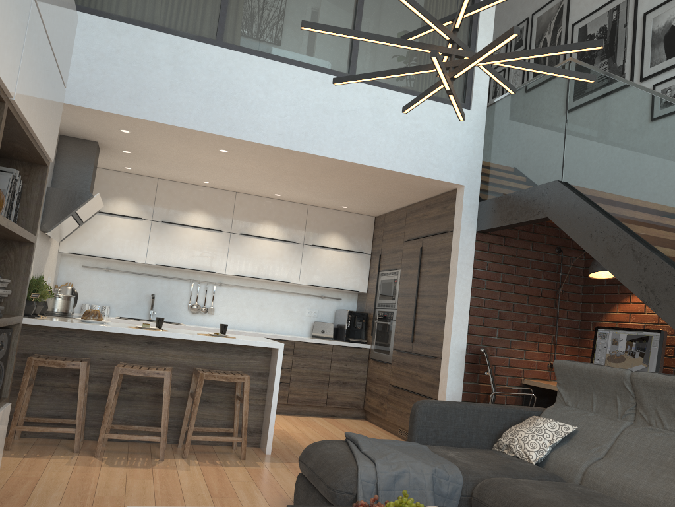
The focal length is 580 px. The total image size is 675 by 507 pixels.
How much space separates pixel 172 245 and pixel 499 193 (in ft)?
11.5

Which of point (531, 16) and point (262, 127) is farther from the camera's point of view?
point (531, 16)

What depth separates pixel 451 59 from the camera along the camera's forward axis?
7.45 ft

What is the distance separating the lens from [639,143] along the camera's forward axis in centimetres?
366

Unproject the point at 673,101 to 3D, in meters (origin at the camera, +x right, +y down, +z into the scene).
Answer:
(1.98, -0.89, 3.45)

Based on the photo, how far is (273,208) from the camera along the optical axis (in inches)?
267

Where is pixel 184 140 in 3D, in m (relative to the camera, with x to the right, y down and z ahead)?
(-1.27, -0.93, 4.84)

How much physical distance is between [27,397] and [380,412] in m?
3.45

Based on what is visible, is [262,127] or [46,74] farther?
[262,127]

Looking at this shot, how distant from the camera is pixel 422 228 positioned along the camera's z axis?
19.4 feet

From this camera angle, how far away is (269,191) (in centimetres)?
646

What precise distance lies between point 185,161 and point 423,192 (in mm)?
2292

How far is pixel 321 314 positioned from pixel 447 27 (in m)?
3.59

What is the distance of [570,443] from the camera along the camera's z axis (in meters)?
3.37

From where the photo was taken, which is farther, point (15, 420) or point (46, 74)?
point (15, 420)

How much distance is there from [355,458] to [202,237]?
13.7ft

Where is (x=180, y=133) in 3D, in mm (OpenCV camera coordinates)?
(-1249, -950, 4644)

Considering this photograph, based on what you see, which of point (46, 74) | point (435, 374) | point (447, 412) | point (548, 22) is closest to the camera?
point (46, 74)

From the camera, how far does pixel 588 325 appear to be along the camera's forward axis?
17.8ft

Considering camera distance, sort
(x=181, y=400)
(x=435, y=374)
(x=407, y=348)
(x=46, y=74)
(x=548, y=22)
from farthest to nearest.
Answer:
(x=548, y=22) > (x=407, y=348) > (x=435, y=374) > (x=181, y=400) > (x=46, y=74)

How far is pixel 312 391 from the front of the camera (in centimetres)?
651

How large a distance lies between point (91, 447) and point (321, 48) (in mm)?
3576

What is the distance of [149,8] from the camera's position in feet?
14.8
